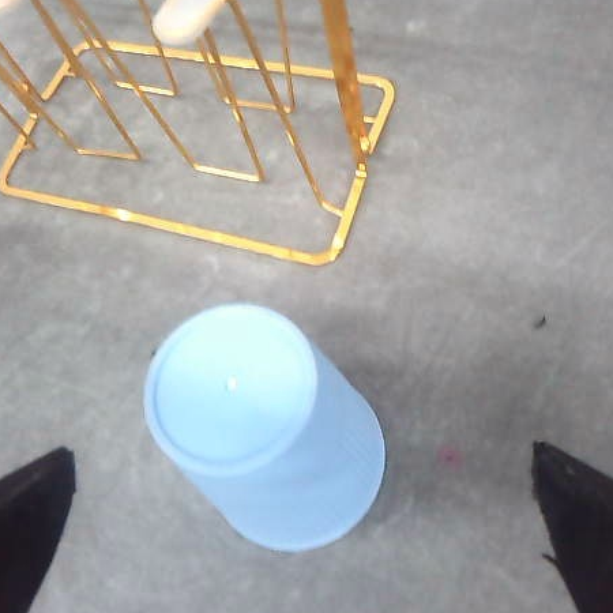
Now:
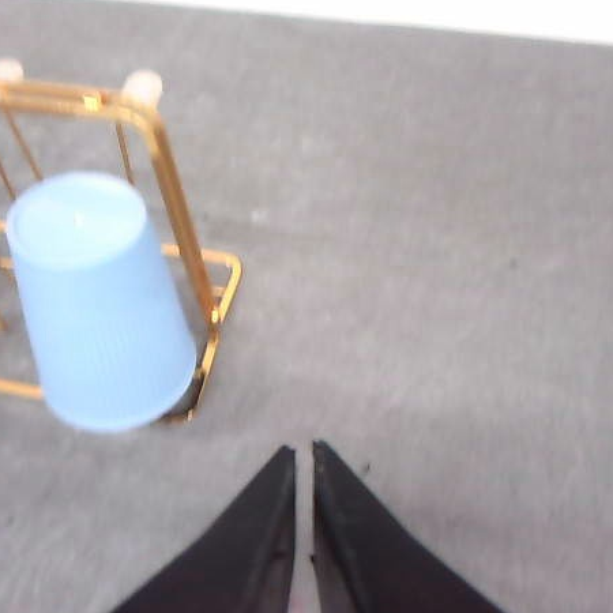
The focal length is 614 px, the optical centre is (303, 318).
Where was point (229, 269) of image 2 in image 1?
[381, 92]
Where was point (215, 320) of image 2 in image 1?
[365, 149]
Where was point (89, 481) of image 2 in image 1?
hidden
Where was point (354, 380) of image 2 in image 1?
[530, 222]
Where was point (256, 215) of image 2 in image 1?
[413, 26]
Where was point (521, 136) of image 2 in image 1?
out of view
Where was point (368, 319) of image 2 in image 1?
[550, 149]
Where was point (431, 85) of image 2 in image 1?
out of view
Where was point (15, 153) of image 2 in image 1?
out of view
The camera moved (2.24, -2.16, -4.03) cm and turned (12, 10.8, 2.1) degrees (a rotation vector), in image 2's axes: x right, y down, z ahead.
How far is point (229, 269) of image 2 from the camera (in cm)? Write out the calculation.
Match in image 1: (381, 92)
Lens distortion: small
With the camera's turn undone = (381, 92) rotated by (-12, -10.8, -2.1) degrees = (258, 230)
Disparity in y = 230 - 269 = -39 px
Pixels from centre = 230 - 318 = -88 px
Depth = (focal length × move down - pixels from centre × move ahead) / disparity = (614 × (-2.16) - (-88) × (-4.03)) / (-39) = (-1326.24 - 354.64) / (-39) = -1680.88 / (-39) = 43.1 cm
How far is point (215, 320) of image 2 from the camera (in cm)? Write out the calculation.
Match in image 1: (365, 149)
Lens distortion: small
With the camera's turn undone = (365, 149) rotated by (-12, -10.8, -2.1) degrees = (245, 282)
Disparity in y = 282 - 320 = -38 px
Pixels from centre = 282 - 318 = -36 px
Depth = (focal length × move down - pixels from centre × move ahead) / disparity = (614 × (-2.16) - (-36) × (-4.03)) / (-38) = (-1326.24 - 145.08) / (-38) = -1471.32 / (-38) = 38.7 cm
